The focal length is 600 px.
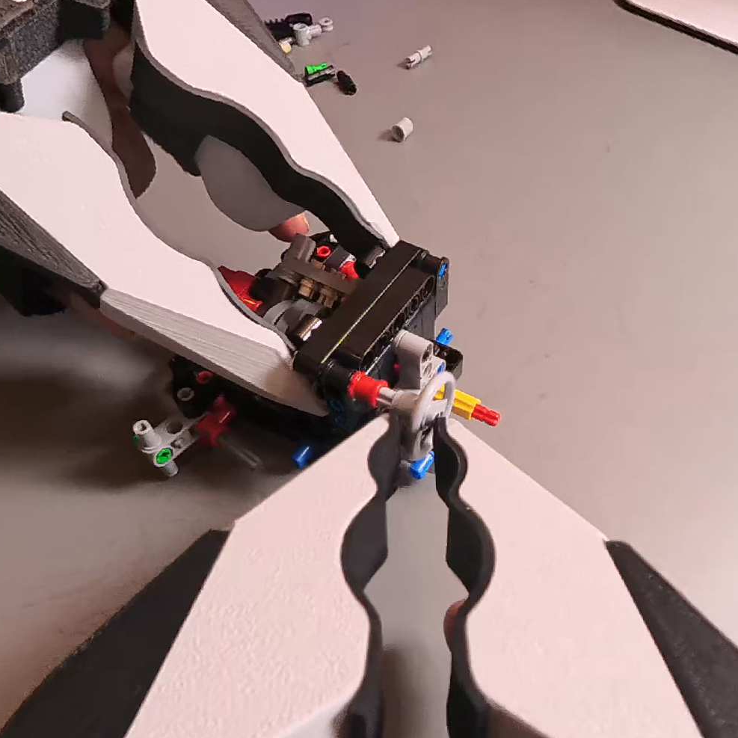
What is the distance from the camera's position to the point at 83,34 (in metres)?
0.178

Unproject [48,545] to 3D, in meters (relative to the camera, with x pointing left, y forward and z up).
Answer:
(0.098, 0.190, -0.058)

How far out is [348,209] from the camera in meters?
0.186

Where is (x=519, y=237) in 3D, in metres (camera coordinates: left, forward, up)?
(-0.065, 0.260, 0.050)

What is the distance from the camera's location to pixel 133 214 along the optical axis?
0.161m

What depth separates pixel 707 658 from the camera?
6.6cm

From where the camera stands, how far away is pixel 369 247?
0.626ft

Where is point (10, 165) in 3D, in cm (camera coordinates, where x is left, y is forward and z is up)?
(7.8, 15.3, 4.2)

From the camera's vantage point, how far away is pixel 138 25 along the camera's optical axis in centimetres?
17.4

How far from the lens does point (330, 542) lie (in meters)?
0.090

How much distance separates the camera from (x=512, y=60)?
13.90 inches

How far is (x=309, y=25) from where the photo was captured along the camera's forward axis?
38.2 cm
